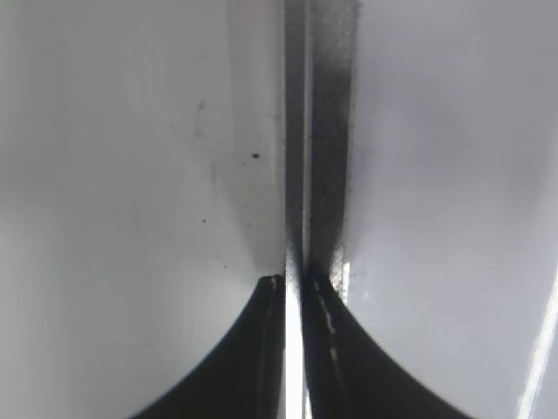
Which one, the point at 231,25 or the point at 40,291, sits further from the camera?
the point at 40,291

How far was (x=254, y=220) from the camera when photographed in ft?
0.377

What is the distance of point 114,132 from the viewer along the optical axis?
10.6 cm

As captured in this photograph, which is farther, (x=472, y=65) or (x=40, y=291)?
(x=40, y=291)

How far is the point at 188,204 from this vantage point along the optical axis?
4.47 inches

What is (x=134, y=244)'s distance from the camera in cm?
11.9

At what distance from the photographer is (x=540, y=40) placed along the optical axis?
97 millimetres

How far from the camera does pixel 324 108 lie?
102mm

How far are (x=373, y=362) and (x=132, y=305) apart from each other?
78 mm

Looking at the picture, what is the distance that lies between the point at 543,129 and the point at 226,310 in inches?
3.80

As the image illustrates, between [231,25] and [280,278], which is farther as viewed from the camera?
[280,278]

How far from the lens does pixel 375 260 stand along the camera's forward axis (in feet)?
0.388

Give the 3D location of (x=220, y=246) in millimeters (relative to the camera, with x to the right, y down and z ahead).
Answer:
(-16, 14, 118)

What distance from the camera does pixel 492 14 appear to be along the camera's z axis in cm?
9.5

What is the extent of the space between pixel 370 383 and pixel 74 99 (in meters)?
0.089

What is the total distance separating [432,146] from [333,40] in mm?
36

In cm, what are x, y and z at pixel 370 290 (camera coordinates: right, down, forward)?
(2.6, 2.7, 12.2)

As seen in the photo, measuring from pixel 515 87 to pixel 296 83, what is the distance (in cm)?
5.1

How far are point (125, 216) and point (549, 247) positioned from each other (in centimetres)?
11.5

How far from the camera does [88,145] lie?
10.8cm

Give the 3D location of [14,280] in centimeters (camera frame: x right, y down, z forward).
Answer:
(-7.5, 2.4, 12.2)
